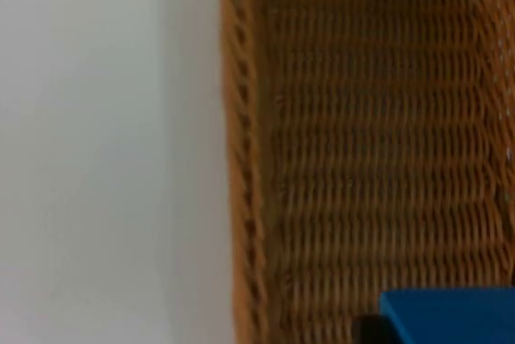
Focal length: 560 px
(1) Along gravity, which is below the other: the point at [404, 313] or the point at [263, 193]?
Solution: the point at [263, 193]
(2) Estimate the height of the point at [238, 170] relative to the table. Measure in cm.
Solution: 6.3 centimeters
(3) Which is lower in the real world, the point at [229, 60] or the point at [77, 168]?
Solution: the point at [77, 168]
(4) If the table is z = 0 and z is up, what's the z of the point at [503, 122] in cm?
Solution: 2.0 centimeters
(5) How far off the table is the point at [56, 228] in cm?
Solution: 0.0 centimeters
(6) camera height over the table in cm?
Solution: 29.0 centimeters
